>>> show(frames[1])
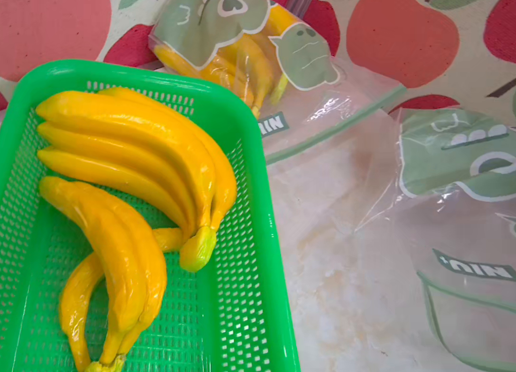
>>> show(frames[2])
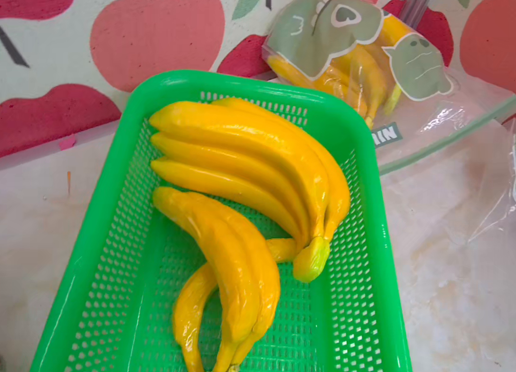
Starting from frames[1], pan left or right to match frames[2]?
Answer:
Left.
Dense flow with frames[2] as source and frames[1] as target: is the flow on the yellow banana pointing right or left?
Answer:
Left.
